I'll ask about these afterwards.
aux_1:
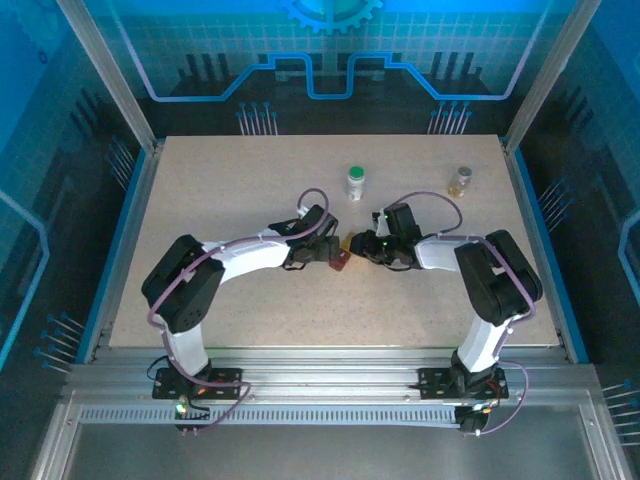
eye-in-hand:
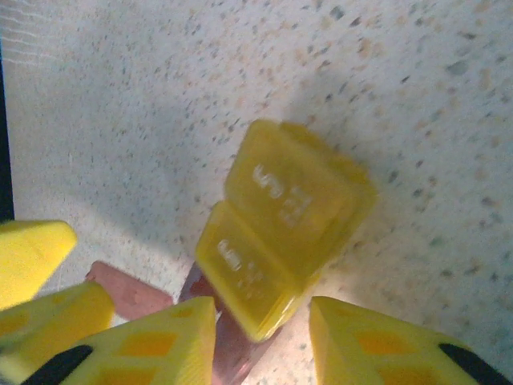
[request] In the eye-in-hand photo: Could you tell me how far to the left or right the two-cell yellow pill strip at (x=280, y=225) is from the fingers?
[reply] right 5 mm
